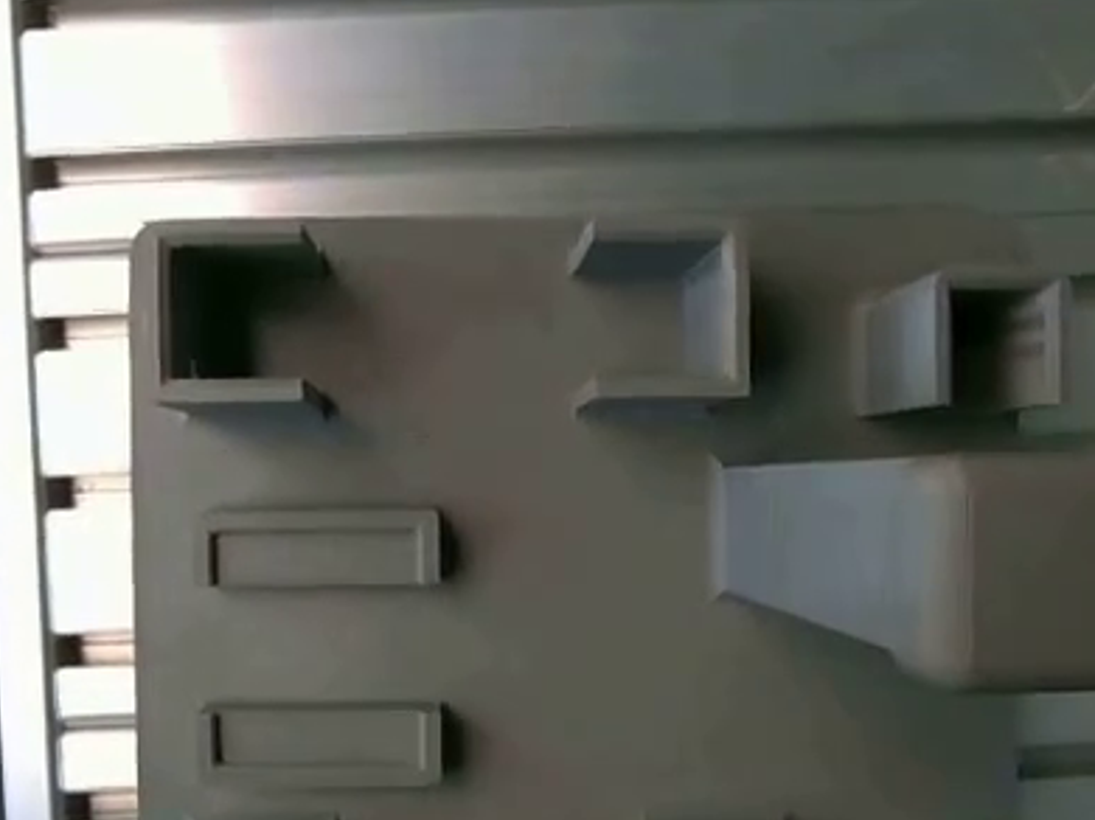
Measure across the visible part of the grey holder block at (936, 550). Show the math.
True size ~ 2.7 cm
Opposite edges: (936, 459), (936, 680)
Apparent size = 680 - 459 = 221 px
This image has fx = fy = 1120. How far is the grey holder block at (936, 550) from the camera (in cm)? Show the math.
Distance = focal length * true size / apparent size = 1120 * 2.7 / 221 = 13.7 cm
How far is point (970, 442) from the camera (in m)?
0.273
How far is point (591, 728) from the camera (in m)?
0.273
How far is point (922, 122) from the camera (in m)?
0.276
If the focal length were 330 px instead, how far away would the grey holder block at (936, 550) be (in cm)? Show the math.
Distance = focal length * true size / apparent size = 330 * 2.7 / 221 = 4.0 cm
